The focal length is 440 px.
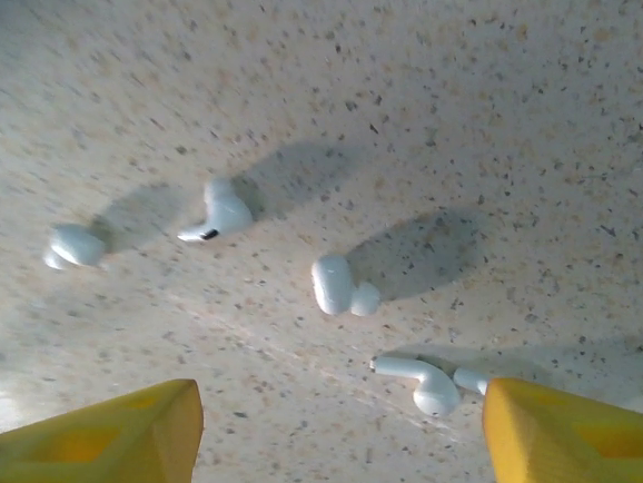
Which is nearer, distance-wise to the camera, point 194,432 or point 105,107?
point 194,432

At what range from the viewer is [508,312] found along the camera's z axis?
0.490 feet

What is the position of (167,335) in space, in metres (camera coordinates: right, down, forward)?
(-0.065, 0.040, 0.186)

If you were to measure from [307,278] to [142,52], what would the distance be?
0.113 meters

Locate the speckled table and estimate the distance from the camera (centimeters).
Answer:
(480, 102), 14.6 centimeters

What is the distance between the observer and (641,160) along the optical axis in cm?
13.5

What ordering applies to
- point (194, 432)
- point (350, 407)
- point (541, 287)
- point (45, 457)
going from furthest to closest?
point (350, 407), point (541, 287), point (194, 432), point (45, 457)

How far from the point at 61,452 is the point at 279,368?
0.106m

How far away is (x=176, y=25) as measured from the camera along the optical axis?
173 millimetres

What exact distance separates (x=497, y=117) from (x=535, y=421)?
0.351 feet

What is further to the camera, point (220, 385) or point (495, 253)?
point (220, 385)

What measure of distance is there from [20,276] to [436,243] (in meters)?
0.187

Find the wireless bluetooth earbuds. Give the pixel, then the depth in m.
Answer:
(339, 286), 0.153 m

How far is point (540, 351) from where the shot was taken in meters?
0.148

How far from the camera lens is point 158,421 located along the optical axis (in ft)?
0.244

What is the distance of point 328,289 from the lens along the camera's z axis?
0.152m

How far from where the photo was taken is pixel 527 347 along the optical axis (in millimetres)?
149

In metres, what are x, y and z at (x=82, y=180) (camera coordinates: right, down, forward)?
(-0.103, -0.026, 0.190)

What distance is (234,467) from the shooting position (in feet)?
0.600
